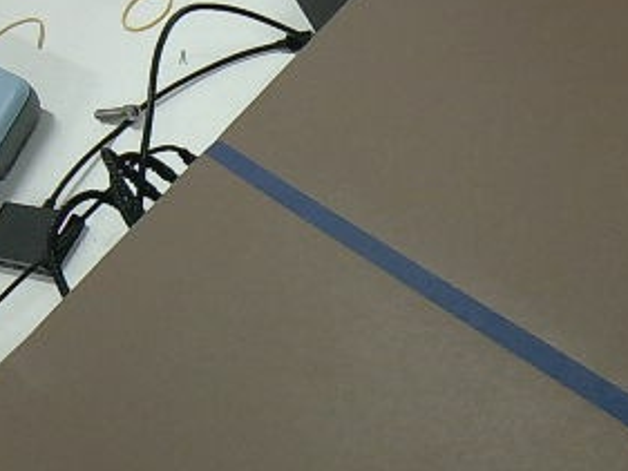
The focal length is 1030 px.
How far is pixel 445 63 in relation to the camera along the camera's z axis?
48.8cm

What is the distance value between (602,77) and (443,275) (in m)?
0.114

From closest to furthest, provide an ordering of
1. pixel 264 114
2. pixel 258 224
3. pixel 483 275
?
pixel 483 275 → pixel 258 224 → pixel 264 114

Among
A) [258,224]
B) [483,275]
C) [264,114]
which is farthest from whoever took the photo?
[264,114]

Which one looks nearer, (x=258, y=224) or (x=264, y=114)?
(x=258, y=224)

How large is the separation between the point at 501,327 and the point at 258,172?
0.163m

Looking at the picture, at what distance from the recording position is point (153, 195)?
0.622m

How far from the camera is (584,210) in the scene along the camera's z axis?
0.402 meters

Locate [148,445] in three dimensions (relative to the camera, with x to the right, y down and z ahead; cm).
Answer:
(-6.8, 8.7, 43.3)

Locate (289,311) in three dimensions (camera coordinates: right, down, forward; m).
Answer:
(-0.010, 0.032, 0.441)

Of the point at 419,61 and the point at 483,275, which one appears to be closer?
the point at 483,275

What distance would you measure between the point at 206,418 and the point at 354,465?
0.075 m

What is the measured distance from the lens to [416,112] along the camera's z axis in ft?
1.567

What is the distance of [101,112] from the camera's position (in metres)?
0.771

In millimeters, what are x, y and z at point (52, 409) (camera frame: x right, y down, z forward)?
(-114, 77, 470)

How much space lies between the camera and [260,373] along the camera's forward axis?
428mm

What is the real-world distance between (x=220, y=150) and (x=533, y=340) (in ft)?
0.683

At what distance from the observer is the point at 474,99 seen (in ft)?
1.527

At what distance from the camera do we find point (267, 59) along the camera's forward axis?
2.408 feet

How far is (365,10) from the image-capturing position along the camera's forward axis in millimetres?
539

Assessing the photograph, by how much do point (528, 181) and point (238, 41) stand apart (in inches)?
15.05

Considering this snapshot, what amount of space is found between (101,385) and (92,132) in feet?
1.107
